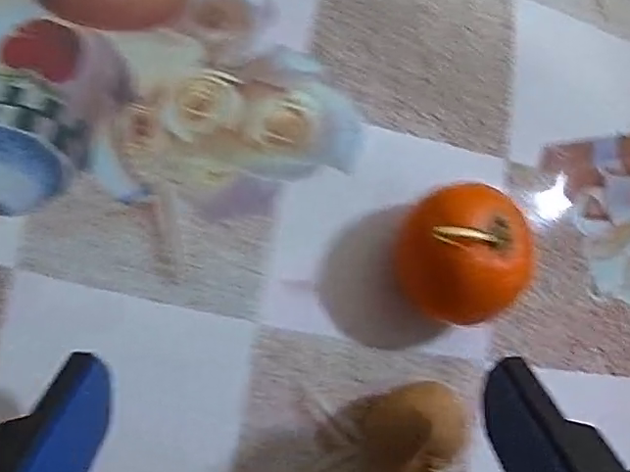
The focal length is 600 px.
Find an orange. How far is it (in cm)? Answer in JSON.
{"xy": [463, 249], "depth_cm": 13.4}
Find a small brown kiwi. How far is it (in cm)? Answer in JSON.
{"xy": [414, 425], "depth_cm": 13.0}
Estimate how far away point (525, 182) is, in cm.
17.3
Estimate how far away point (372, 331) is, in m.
0.156
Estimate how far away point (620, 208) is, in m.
0.177
